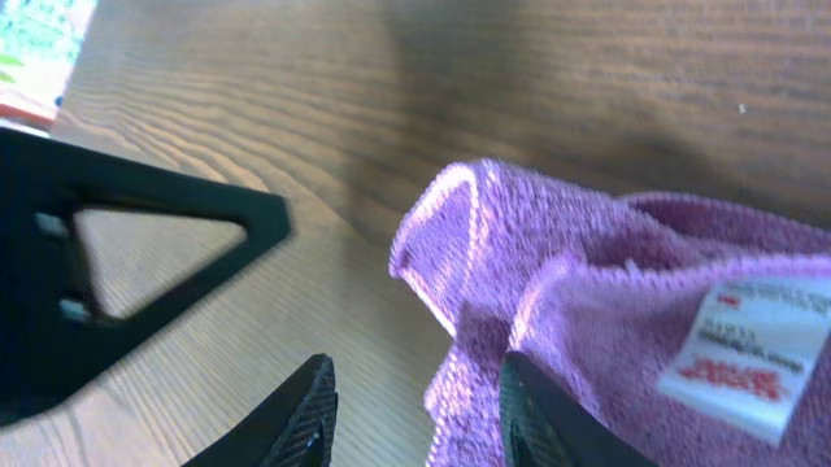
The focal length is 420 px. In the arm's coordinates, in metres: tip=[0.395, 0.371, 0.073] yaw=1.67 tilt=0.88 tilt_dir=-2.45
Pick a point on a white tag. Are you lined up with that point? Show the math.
White tag: pixel (736, 375)
Spot straight below the gripper: (479, 377)
Gap right in the image ≈ 0.061 m
Gap up in the image ≈ 0.002 m
Image right, in the arm's axes = (cos(yaw), sin(yaw)) = (cos(1.67), sin(1.67)) = (-0.099, 0.995)
Image up, in the arm's axes = (-sin(yaw), cos(yaw)) = (-0.995, -0.099)
Move = gap right · image right + gap up · image up = 0.061 · (-0.099, 0.995) + 0.002 · (-0.995, -0.099) = (-0.008, 0.060) m
New position = tip + move = (0.395, 0.371) + (-0.008, 0.060) = (0.387, 0.431) m
Length of the move = √((-0.008)² + 0.060²) = 0.061 m
Lined up (within 0.02 m)? 0.061 ≥ 0.02, so no
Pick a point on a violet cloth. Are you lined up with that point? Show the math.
Violet cloth: pixel (564, 273)
Spot straight below the gripper: (479, 377)
Gap right in the image ≈ 0.030 m
Gap up in the image ≈ 0.026 m
Image right, in the arm's axes = (cos(yaw), sin(yaw)) = (cos(1.67), sin(1.67)) = (-0.099, 0.995)
Image up, in the arm's axes = (-sin(yaw), cos(yaw)) = (-0.995, -0.099)
Move = gap right · image right + gap up · image up = 0.030 · (-0.099, 0.995) + 0.026 · (-0.995, -0.099) = (-0.029, 0.027) m
New position = tip + move = (0.395, 0.371) + (-0.029, 0.027) = (0.366, 0.398) m
Length of the move = √((-0.029)² + 0.027²) = 0.040 m
Lined up (within 0.02 m)? 0.040 ≥ 0.02, so no
